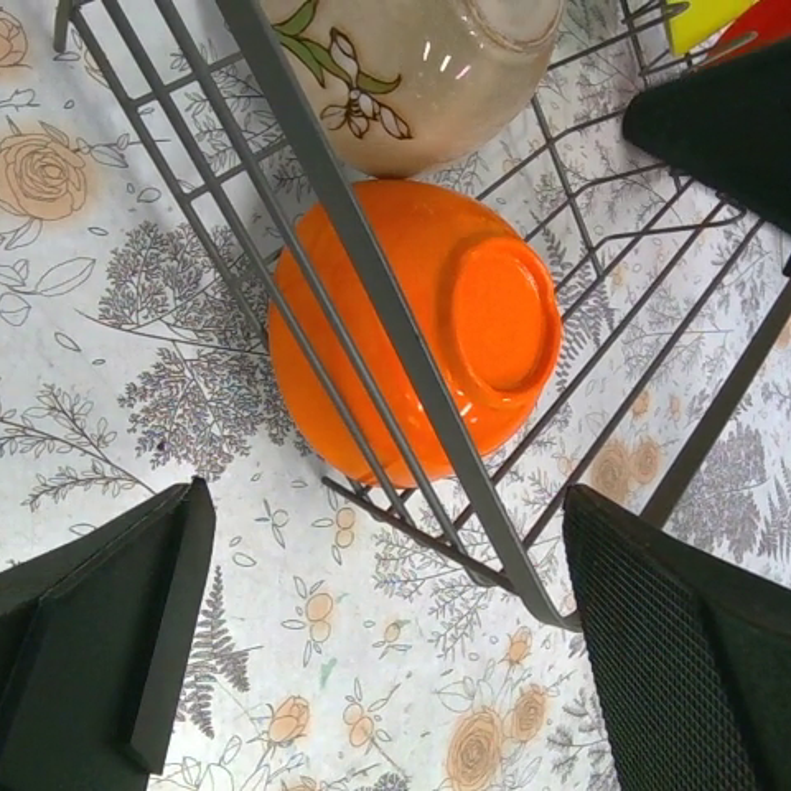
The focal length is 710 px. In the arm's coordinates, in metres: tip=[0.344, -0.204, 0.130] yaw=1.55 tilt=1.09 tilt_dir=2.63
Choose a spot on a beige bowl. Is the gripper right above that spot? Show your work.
Beige bowl: pixel (421, 70)
Where the gripper would land: (150, 465)
Offset right in the image ~ 0.049 m
Offset up in the image ~ 0.122 m
Image right, in the arm's axes = (cos(yaw), sin(yaw)) = (cos(1.55), sin(1.55)) = (0.021, 1.000)
Image up, in the arm's axes = (-sin(yaw), cos(yaw)) = (-1.000, 0.021)
Move = offset right * image right + offset up * image up = 0.049 * (0.021, 1.000) + 0.122 * (-1.000, 0.021) = (-0.121, 0.052) m
Target = tip + move = (0.344, -0.204) + (-0.121, 0.052) = (0.223, -0.152) m
Distance to move = sqrt((-0.121)**2 + 0.052**2) = 0.132 m
Lined up (within 0.02 m)? 0.132 >= 0.02, so no
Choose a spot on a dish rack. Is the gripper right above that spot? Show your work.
Dish rack: pixel (299, 139)
Where the gripper would land: (150, 465)
Offset right in the image ~ -0.017 m, ignoring height (the point only appears right of the landing spot because of the viewpoint)
Offset up in the image ~ 0.073 m
Image right, in the arm's axes = (cos(yaw), sin(yaw)) = (cos(1.55), sin(1.55)) = (0.021, 1.000)
Image up, in the arm's axes = (-sin(yaw), cos(yaw)) = (-1.000, 0.021)
Move = offset right * image right + offset up * image up = -0.017 * (0.021, 1.000) + 0.073 * (-1.000, 0.021) = (-0.073, -0.015) m
Target = tip + move = (0.344, -0.204) + (-0.073, -0.015) = (0.271, -0.219) m
Distance to move = sqrt((-0.073)**2 + (-0.015)**2) = 0.075 m
Lined up (within 0.02 m)? 0.075 >= 0.02, so no
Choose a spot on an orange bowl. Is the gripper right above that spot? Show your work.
Orange bowl: pixel (468, 271)
Where the gripper would land: (150, 465)
Offset right in the image ~ 0.071 m
Offset up in the image ~ 0.063 m
Image right, in the arm's axes = (cos(yaw), sin(yaw)) = (cos(1.55), sin(1.55)) = (0.021, 1.000)
Image up, in the arm's axes = (-sin(yaw), cos(yaw)) = (-1.000, 0.021)
Move = offset right * image right + offset up * image up = 0.071 * (0.021, 1.000) + 0.063 * (-1.000, 0.021) = (-0.062, 0.072) m
Target = tip + move = (0.344, -0.204) + (-0.062, 0.072) = (0.282, -0.132) m
Distance to move = sqrt((-0.062)**2 + 0.072**2) = 0.095 m
Lined up (within 0.02 m)? 0.095 >= 0.02, so no
